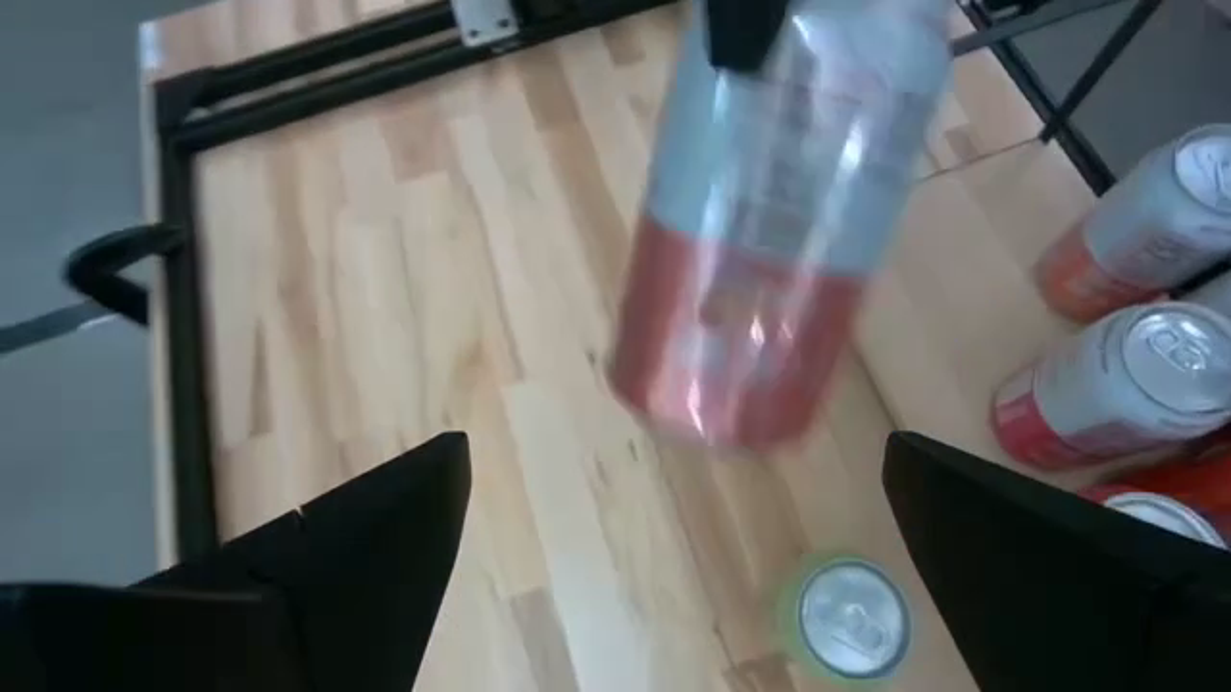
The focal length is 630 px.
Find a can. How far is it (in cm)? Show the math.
Position in the image: (1151, 237)
Edge pixels: (1119, 183), (1180, 283)
Size in the image = √((1180 - 1119)² + (283 - 183)²) = 117 px
Actual size ≈ 6.2 cm
Depth = focal length × actual size / size in the image = 630 × 6.2 / 117 = 33.4 cm
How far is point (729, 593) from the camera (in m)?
0.416
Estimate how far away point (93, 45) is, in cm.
190.2
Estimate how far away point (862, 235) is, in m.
0.164
